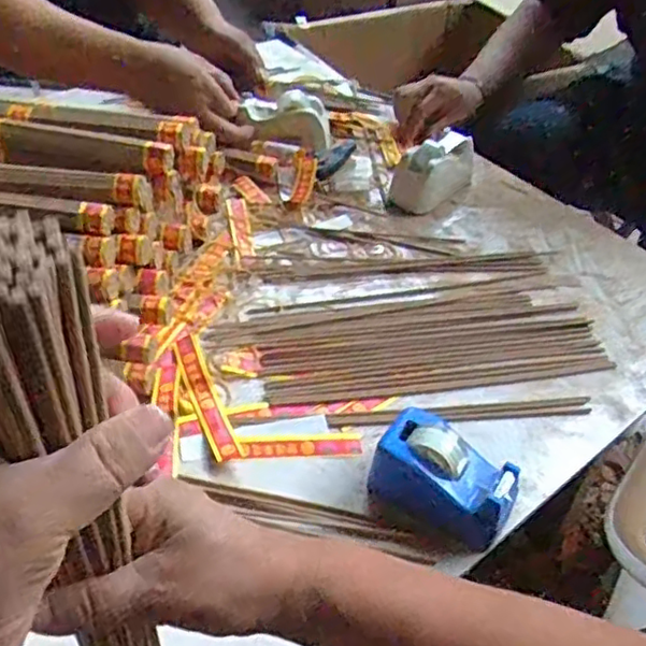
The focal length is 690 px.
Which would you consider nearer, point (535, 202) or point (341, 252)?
point (341, 252)

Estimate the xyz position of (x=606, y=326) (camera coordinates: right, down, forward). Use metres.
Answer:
(0.272, 0.003, 0.659)

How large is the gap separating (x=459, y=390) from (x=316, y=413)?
0.419 ft

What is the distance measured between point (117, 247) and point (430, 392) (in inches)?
11.29

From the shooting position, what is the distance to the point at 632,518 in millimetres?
636

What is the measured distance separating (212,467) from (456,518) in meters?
0.180

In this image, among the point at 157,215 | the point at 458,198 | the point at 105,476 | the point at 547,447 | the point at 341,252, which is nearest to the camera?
the point at 105,476

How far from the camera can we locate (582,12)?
1.061 meters

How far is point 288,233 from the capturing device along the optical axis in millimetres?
725

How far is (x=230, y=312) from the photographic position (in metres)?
0.630

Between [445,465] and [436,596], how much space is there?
0.571ft

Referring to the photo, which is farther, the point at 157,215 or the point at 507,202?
the point at 507,202

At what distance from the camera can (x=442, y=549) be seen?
46.9 cm

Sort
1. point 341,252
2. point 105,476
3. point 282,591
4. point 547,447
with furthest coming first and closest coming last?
point 341,252
point 547,447
point 282,591
point 105,476

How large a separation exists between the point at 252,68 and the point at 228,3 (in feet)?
5.840

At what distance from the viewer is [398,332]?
639 mm

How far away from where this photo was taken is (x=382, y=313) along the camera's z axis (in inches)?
25.85

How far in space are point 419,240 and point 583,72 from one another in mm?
565

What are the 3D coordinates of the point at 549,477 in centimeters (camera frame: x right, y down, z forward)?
(17.3, 11.8, 52.1)

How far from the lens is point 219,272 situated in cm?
66.8

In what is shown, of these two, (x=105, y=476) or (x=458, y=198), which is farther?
(x=458, y=198)

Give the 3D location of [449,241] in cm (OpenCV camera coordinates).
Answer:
(13.8, -8.9, 74.9)

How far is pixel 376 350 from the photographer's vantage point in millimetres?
616
